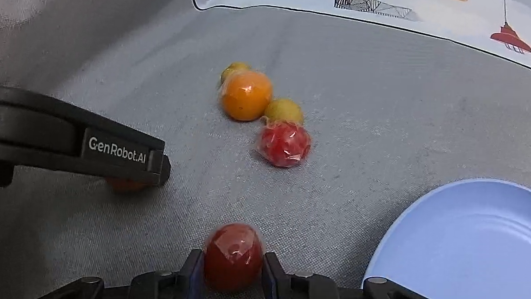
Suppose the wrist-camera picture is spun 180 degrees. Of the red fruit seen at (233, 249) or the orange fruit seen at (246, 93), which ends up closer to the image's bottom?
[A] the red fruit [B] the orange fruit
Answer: [B] the orange fruit
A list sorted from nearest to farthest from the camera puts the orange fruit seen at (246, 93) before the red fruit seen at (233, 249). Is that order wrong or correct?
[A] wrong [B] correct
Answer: [A] wrong
